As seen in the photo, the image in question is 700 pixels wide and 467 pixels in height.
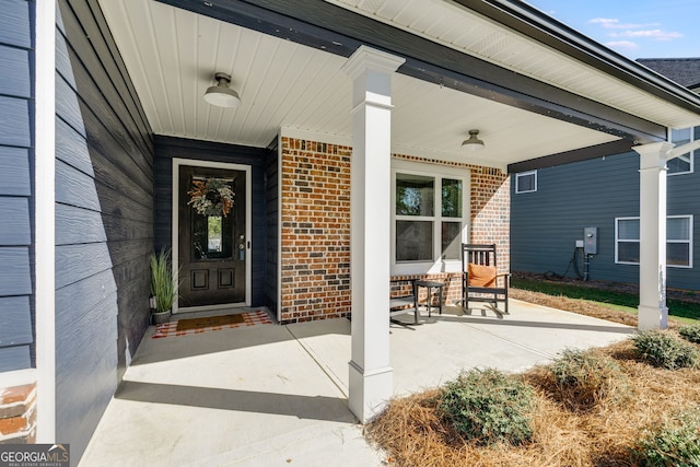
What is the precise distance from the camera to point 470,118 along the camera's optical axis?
3.49m

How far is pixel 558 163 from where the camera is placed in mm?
5023

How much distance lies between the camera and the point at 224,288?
4.56 metres

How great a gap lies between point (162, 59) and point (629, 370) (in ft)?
15.0

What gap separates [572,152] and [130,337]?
20.5 feet

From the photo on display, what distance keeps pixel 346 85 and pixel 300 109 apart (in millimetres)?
747

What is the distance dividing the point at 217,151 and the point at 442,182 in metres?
3.60

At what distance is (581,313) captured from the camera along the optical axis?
462 cm

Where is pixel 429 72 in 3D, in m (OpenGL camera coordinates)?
(0.55, 1.12, -2.12)

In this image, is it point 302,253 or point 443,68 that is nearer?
point 443,68

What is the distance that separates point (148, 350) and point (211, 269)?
160 cm

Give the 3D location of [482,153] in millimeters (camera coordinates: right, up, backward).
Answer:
(2214, 1330, -5090)

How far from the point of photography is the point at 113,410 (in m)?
2.02

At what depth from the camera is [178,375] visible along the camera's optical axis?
98.9 inches

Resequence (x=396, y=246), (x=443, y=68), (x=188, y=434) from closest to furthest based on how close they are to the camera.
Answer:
(x=188, y=434) < (x=443, y=68) < (x=396, y=246)

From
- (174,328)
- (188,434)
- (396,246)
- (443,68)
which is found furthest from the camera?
(396,246)

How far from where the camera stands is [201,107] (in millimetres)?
3221

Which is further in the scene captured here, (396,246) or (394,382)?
(396,246)

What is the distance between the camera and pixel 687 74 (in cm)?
728

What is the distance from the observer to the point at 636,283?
23.7 ft

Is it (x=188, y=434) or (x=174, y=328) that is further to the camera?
(x=174, y=328)

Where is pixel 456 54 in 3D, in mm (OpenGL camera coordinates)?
(766, 1288, -2193)

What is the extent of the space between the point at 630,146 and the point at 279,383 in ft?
16.7
